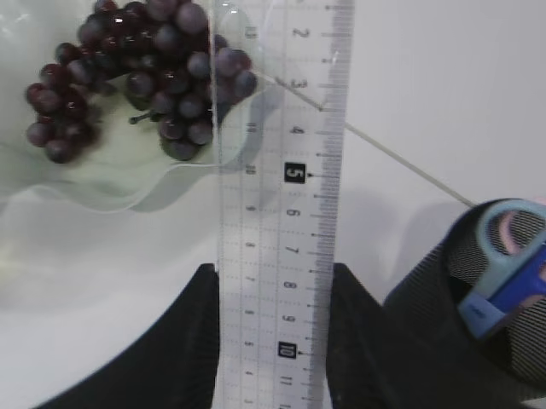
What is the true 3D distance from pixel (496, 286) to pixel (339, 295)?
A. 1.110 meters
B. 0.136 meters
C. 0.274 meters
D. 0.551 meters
B
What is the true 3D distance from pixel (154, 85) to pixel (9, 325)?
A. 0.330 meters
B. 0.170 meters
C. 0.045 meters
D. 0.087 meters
B
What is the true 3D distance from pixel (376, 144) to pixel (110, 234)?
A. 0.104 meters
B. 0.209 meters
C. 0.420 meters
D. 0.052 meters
B
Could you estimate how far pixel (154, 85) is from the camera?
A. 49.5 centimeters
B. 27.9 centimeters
B
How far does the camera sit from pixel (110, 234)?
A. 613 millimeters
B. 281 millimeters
B
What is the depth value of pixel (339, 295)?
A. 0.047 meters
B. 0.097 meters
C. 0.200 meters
B
